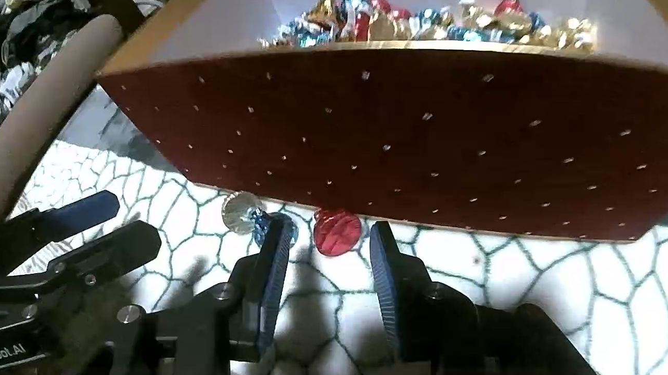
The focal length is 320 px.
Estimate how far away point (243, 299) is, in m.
0.077
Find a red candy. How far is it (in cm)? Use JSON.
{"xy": [337, 232], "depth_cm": 13.8}
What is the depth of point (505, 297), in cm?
10.3
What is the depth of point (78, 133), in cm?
31.2
